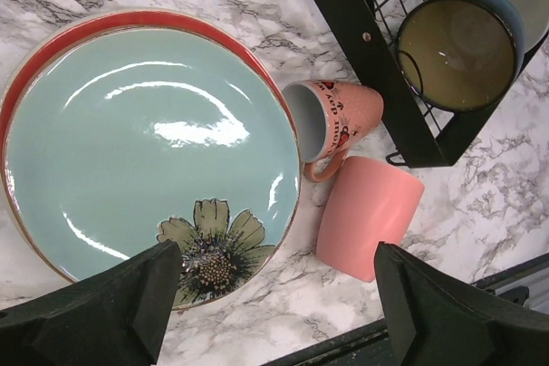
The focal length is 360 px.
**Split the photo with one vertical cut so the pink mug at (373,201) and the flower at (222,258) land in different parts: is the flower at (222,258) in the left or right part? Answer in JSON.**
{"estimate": "left"}

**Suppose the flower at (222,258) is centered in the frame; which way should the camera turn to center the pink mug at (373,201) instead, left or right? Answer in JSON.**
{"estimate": "right"}

